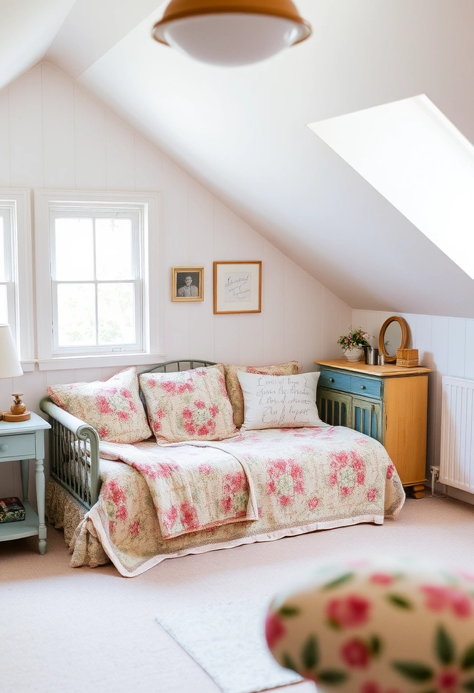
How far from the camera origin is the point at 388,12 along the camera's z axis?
2.56m

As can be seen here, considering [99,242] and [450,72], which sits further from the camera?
[99,242]

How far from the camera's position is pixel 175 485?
383 cm

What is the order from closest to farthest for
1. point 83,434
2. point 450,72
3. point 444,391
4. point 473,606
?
point 473,606, point 450,72, point 83,434, point 444,391

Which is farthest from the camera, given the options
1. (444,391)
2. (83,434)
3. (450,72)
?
(444,391)

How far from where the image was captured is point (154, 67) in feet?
12.0

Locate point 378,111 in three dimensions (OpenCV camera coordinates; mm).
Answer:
(675, -1123, 3704)

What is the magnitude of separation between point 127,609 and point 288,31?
247 cm

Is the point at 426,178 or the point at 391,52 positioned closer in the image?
the point at 391,52

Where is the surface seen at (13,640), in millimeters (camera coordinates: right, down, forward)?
(-874, 1149, 2991)

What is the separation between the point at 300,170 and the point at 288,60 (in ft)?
2.93

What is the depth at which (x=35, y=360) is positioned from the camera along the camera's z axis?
14.7 feet

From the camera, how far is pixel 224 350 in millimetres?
5074

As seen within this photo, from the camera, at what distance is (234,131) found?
13.0ft

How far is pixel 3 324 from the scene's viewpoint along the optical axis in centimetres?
401

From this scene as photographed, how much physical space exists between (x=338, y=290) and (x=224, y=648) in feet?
9.58

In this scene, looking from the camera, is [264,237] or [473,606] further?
[264,237]

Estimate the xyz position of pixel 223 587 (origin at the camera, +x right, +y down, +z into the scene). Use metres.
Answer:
(-0.06, 1.09, 3.49)

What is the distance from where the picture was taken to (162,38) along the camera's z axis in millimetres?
1759

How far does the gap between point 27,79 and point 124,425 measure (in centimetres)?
203

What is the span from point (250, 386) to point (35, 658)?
2327 millimetres

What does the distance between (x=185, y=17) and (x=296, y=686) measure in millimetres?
2195

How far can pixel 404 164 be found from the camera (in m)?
3.85
